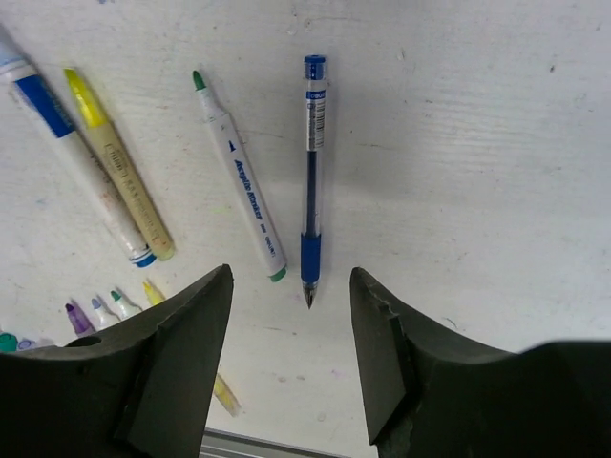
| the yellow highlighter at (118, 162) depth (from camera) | 19 centimeters |
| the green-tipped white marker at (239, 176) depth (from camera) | 18 centimeters |
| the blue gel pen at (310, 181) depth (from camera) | 18 centimeters |
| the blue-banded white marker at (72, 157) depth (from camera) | 18 centimeters |
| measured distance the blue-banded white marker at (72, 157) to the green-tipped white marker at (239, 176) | 9 centimeters |
